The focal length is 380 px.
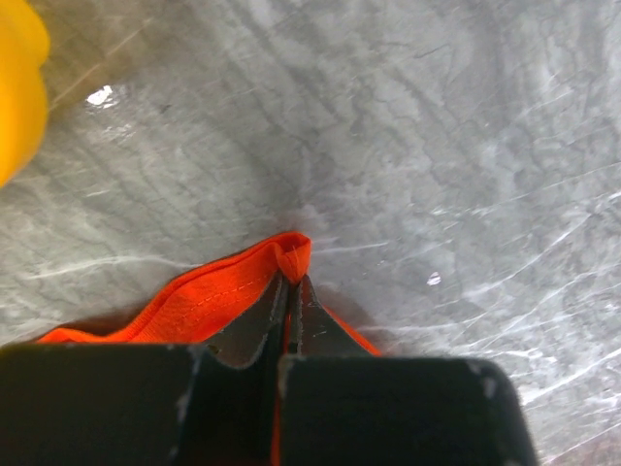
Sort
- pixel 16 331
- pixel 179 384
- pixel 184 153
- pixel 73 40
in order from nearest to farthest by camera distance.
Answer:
1. pixel 179 384
2. pixel 73 40
3. pixel 184 153
4. pixel 16 331

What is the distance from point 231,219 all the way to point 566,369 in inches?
9.14

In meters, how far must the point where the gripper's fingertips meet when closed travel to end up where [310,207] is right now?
0.031

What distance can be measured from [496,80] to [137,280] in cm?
14.4

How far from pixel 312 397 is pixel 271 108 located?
0.101 meters

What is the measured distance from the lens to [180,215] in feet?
0.427

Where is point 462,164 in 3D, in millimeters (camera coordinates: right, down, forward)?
(57, -26, 140)

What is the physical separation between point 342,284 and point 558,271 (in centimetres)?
11.0

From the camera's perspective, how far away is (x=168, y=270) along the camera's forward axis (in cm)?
14.1

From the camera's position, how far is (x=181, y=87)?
109mm

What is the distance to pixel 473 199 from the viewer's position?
150 millimetres

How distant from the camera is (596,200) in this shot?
0.535ft

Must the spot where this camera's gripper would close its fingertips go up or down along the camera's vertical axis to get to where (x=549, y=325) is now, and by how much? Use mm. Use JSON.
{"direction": "down", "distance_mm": 32}

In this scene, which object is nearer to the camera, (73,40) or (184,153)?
(73,40)

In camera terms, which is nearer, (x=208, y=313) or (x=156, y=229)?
(x=156, y=229)

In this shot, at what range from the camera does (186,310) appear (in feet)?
0.488

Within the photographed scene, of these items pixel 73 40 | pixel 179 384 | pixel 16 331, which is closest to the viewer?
pixel 179 384

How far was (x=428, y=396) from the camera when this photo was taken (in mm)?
31

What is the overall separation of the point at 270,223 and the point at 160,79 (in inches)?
2.29

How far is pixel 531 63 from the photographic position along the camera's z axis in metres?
0.124

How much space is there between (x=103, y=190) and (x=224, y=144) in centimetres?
4.2

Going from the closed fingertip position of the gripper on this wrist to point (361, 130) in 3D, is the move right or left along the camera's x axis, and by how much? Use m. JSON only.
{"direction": "right", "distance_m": 0.023}

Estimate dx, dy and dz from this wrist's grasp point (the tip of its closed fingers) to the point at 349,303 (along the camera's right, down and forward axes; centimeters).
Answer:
(2.4, 1.2, 1.9)

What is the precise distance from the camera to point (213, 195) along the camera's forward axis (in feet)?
0.422

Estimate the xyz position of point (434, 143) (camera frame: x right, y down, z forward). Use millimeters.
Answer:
(44, -32, 133)

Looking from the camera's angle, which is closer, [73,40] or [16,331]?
[73,40]

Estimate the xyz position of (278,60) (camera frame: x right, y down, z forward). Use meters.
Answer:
(-0.009, -0.051, 0.110)
